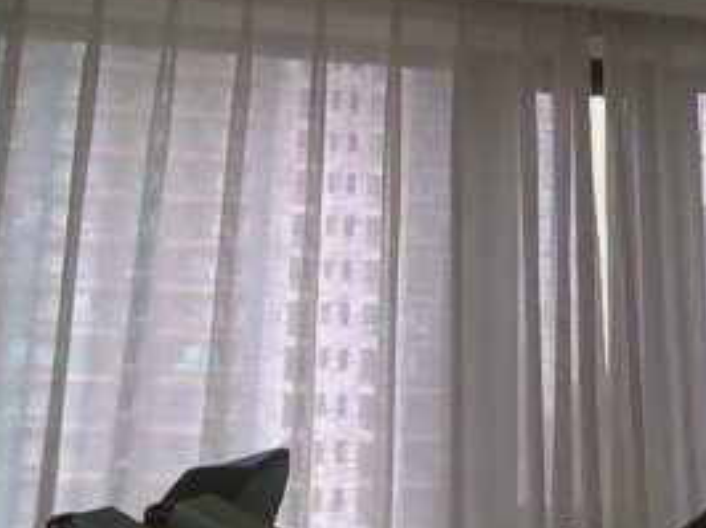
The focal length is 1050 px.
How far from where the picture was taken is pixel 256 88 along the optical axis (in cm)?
269.2

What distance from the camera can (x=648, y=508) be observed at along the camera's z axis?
2555 mm

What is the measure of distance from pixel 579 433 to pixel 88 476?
1.16 metres

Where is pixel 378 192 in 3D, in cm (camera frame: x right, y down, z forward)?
(7.0, -18.4, 265.9)

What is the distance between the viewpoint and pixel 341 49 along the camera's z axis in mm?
2733

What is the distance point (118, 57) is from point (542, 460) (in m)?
1.46

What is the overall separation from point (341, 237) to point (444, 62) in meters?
0.55

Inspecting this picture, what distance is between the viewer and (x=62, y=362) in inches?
98.86

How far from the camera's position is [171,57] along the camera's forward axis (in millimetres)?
2693

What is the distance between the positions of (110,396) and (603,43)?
1577 millimetres

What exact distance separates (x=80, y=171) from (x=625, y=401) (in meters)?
1.45

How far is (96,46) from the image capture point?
8.797ft

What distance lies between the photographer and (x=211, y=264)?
258.9 centimetres

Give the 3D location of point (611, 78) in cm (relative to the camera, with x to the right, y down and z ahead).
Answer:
(71.3, -51.3, 280.2)

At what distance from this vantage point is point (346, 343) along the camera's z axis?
257.2 centimetres

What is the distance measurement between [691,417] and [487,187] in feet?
2.60

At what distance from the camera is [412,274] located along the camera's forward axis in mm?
2620

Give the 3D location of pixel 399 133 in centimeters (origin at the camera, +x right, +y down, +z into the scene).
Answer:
(12.5, -33.8, 269.4)
